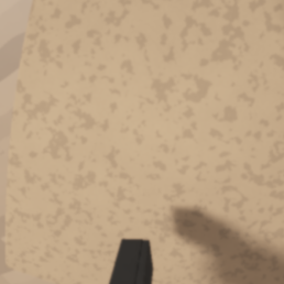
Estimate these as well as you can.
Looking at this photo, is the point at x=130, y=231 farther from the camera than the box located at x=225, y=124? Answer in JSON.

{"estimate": true}

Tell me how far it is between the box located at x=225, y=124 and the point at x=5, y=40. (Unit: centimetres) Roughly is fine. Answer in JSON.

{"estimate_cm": 9}

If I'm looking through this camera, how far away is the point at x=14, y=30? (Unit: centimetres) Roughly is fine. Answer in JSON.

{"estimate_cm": 13}

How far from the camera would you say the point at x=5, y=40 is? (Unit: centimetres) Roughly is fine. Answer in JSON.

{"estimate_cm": 13}

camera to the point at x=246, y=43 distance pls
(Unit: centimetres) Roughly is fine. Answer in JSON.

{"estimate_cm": 9}

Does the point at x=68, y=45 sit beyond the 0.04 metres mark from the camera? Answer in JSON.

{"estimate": true}

